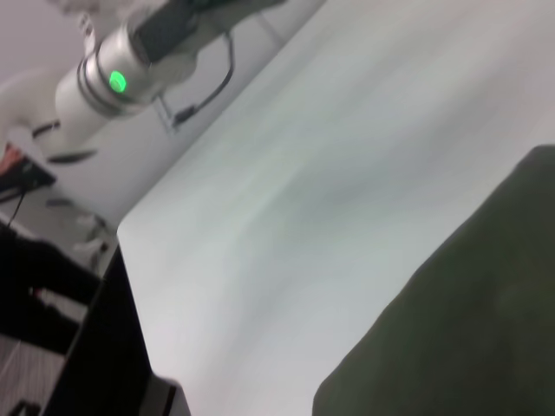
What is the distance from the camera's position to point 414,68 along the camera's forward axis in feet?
1.67

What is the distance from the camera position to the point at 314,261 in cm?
41.6

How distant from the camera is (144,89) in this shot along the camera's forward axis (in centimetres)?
40.2

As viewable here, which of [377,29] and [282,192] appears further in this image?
[377,29]

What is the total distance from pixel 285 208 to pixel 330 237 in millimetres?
90

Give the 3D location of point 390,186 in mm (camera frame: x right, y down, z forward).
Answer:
(85, -19, 412)

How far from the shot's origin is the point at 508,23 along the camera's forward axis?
0.45m

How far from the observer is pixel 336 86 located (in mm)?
604

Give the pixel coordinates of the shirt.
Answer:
(468,329)

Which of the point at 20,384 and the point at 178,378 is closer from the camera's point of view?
the point at 178,378

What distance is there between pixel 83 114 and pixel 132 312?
43.3cm

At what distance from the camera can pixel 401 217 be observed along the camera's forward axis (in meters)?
0.38

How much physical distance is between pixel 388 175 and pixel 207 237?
0.766ft

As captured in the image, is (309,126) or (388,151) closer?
(388,151)

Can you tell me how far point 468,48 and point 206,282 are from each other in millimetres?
321

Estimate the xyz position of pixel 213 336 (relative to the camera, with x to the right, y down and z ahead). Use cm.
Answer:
(-5.8, 10.6, 44.3)

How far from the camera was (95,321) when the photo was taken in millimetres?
734

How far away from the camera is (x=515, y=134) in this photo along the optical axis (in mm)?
356
